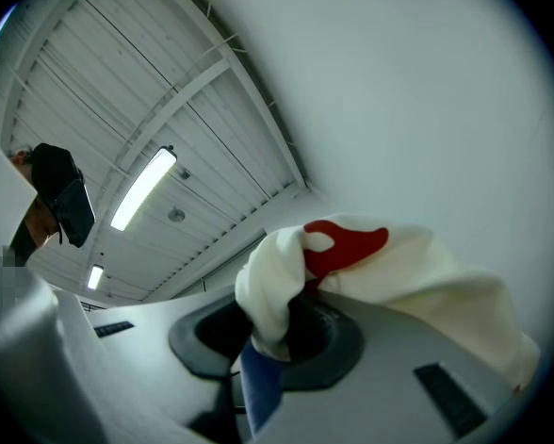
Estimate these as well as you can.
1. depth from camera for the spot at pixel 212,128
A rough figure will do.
roughly 144 centimeters
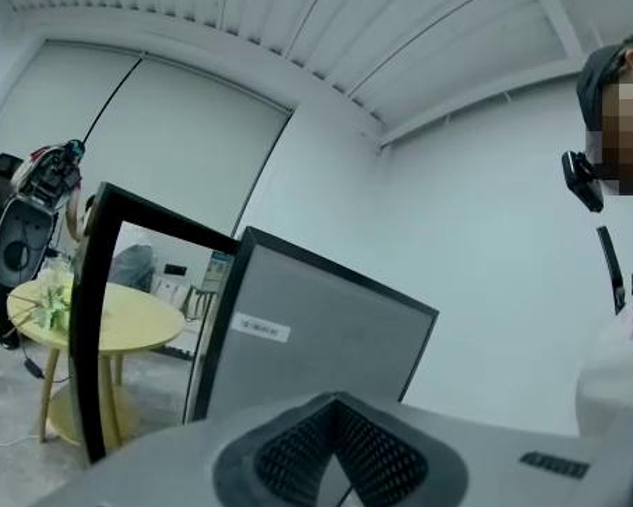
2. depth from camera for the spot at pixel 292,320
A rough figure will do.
roughly 30 centimeters
